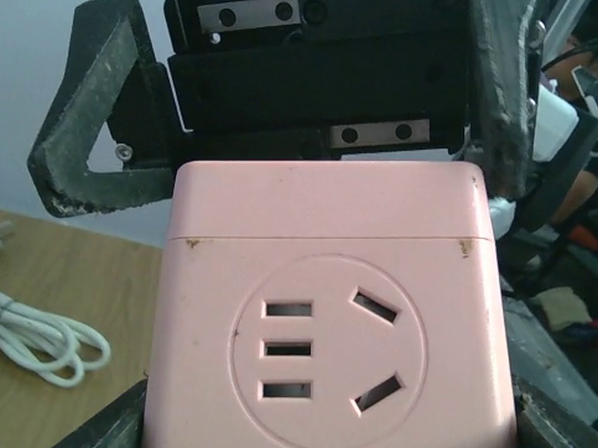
(1) Estimate the real-world distance between point x=383, y=254 and point x=129, y=197.
a: 0.08 m b: 0.34 m c: 0.16 m
Solution: a
(2) Point x=129, y=197 vs point x=383, y=254, which is nearer the lens?
a: point x=383, y=254 b: point x=129, y=197
Solution: a
(3) Seen from the camera, which is farther off, point x=308, y=234 or point x=115, y=69?
a: point x=115, y=69 b: point x=308, y=234
Solution: a
(4) Estimate the camera's range to point x=499, y=26.
a: 0.10 m b: 0.05 m c: 0.02 m d: 0.21 m
Solution: a
(5) Find how much deeper point x=46, y=267 is than point x=187, y=357 in this image.
a: 0.30 m b: 0.20 m c: 0.46 m
Solution: c
(6) So how far is point x=499, y=26 from point x=115, y=69?
a: 0.09 m b: 0.04 m c: 0.06 m d: 0.14 m
Solution: a
(7) Tell me the distance between point x=46, y=267 and point x=308, y=234.
a: 0.53 m b: 1.10 m
Solution: a
